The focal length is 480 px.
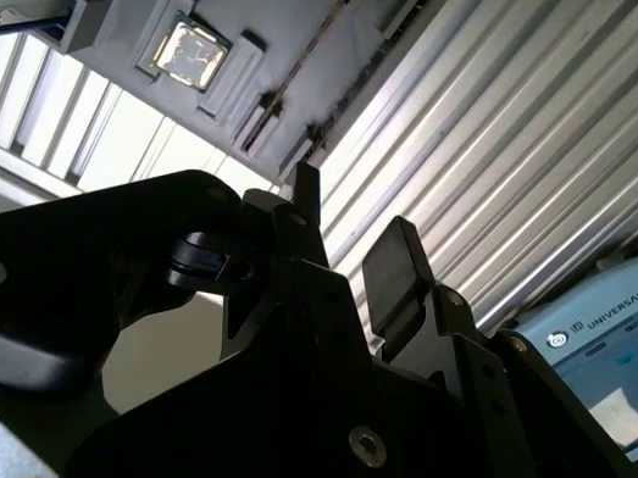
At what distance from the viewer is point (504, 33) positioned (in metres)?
0.297

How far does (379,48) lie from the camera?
29.3 cm

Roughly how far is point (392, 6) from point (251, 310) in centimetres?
24.2

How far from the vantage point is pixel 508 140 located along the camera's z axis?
1.095 feet

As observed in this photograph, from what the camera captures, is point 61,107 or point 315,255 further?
point 61,107

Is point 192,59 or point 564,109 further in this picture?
point 564,109

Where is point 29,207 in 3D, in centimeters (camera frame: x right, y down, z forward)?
(-4.9, -0.5, 8.2)

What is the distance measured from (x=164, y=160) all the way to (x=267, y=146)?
76 mm

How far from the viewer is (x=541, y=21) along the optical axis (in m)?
0.293

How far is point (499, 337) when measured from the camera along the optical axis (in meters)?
0.116

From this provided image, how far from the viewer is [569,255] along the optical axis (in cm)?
38.3

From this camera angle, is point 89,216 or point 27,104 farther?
point 27,104

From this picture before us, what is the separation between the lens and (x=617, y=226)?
1.211 feet

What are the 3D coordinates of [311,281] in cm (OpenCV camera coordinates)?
(-0.1, 0.8, 9.0)

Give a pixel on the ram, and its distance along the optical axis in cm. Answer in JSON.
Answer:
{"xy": [304, 64], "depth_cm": 30.0}

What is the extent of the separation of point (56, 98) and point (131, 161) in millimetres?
60

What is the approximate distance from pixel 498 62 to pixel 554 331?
8.16 inches

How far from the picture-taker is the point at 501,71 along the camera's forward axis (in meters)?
0.309
